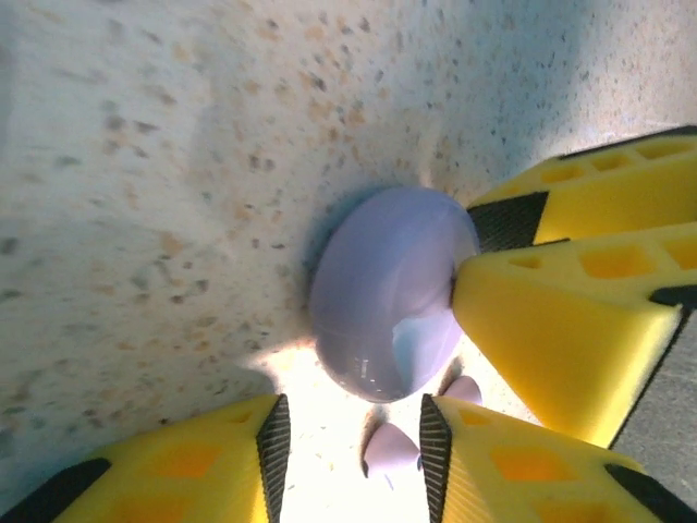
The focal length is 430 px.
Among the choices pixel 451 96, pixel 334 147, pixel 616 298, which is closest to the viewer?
pixel 616 298

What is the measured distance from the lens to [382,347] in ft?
0.273

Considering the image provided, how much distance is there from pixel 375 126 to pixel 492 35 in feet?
0.170

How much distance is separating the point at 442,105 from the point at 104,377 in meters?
0.094

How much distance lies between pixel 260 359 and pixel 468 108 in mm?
86

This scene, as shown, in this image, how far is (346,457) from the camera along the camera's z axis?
0.121 m

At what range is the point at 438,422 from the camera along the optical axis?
0.080 m

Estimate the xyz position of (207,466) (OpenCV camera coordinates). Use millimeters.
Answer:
(-22, 32, 65)

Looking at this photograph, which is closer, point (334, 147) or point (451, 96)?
point (334, 147)

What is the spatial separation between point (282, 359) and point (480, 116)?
0.087 meters

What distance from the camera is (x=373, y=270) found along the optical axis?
7.8 cm

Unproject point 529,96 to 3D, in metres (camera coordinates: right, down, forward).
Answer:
(0.061, -0.055, 0.141)

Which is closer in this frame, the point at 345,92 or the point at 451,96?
the point at 345,92

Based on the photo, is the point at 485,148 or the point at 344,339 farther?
the point at 485,148

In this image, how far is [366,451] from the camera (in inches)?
4.93

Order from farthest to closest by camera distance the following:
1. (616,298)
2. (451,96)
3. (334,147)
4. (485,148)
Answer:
(485,148) > (451,96) > (334,147) > (616,298)

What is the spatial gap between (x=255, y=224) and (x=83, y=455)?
0.150 ft

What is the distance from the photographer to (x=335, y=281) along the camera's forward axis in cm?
8.0

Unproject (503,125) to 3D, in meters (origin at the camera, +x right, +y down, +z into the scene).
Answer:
(0.049, -0.043, 0.134)

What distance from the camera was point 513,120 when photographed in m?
0.137

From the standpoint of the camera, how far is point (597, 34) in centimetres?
16.9

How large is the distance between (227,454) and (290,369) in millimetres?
30

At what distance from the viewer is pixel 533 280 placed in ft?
0.247
